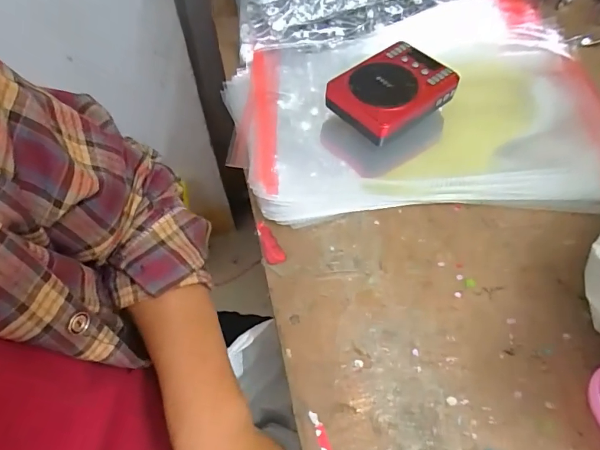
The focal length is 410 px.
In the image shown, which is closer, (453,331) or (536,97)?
(453,331)

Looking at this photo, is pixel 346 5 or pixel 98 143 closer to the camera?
pixel 98 143

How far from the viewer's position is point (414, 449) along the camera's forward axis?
0.968ft

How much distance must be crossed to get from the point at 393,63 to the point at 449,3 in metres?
0.164

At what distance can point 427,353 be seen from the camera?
1.097ft

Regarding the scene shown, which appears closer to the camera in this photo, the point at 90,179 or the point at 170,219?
the point at 90,179

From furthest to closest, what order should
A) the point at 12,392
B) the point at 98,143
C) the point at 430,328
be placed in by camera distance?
the point at 430,328 > the point at 98,143 > the point at 12,392

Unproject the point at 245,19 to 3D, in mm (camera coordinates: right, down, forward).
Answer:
(-73, -271, 539)

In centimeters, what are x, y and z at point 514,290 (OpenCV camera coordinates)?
(18.5, 5.7, 36.7)

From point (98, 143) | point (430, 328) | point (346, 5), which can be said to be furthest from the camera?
point (346, 5)

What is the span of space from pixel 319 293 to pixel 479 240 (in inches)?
6.32

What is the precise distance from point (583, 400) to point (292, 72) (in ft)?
1.546

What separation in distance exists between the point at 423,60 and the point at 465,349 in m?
0.305

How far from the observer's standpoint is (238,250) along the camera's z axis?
3.906 ft

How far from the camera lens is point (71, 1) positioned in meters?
0.705

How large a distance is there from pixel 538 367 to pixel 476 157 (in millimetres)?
353

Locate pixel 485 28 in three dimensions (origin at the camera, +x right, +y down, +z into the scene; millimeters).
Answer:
(239, -255, 546)

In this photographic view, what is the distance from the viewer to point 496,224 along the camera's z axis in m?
0.406

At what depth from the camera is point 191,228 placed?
333 mm

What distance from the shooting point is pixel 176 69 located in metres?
0.759

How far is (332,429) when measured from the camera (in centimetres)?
30.1

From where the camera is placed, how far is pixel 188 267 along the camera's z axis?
309 mm

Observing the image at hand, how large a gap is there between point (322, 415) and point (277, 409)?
0.395 ft
